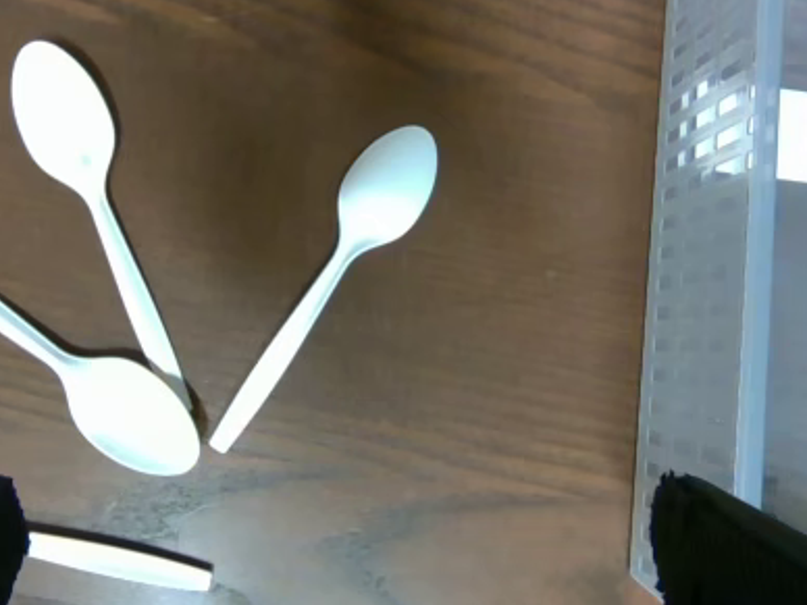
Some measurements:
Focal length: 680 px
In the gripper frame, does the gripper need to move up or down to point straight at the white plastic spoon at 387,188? Down.
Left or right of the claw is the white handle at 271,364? Left.
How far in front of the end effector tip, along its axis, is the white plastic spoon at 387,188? 218 mm.
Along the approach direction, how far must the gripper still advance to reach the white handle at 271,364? 176 mm.
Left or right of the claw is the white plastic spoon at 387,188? Right.
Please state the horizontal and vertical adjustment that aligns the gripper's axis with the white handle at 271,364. Left 25 mm / down 93 mm.
